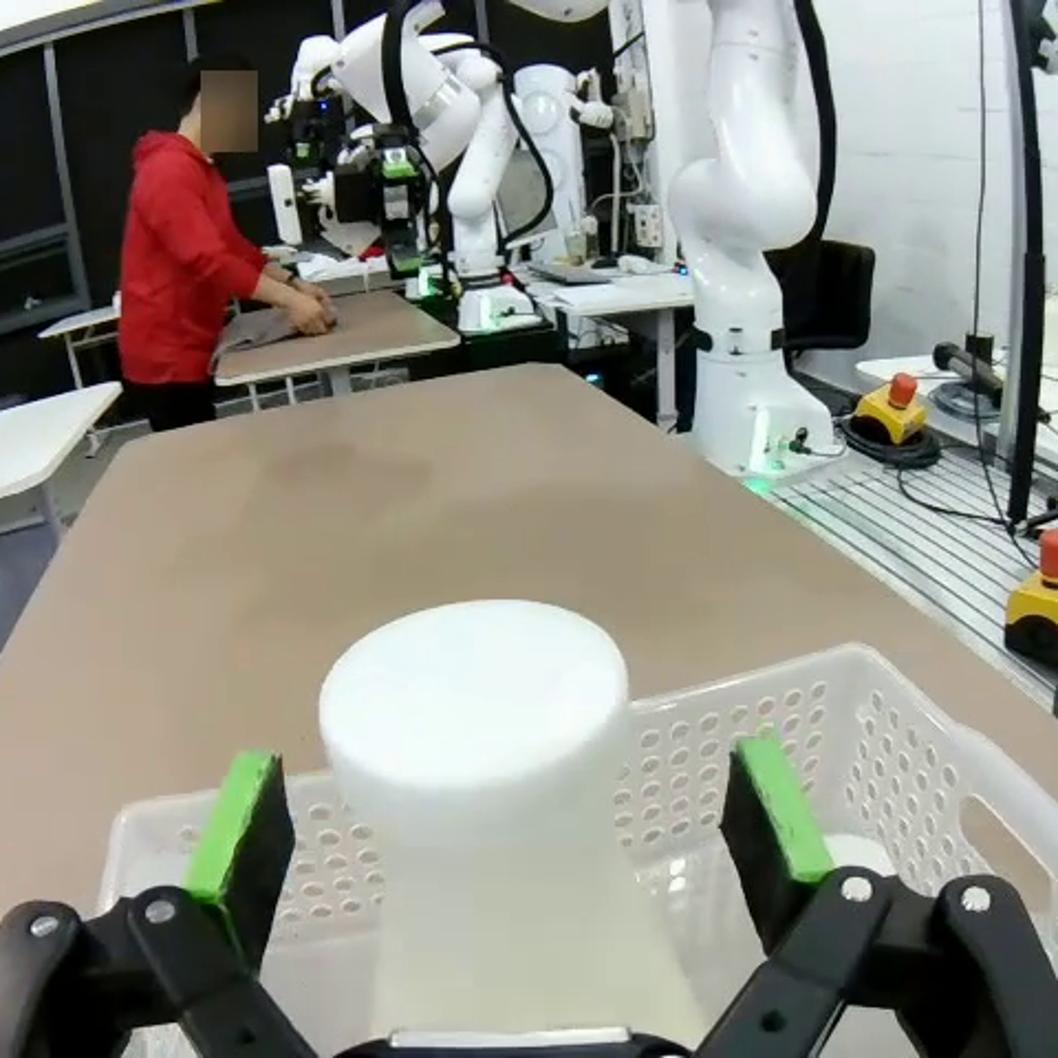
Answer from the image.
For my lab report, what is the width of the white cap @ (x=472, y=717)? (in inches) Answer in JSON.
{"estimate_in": 1.8}

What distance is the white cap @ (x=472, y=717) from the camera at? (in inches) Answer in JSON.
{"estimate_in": 4.4}

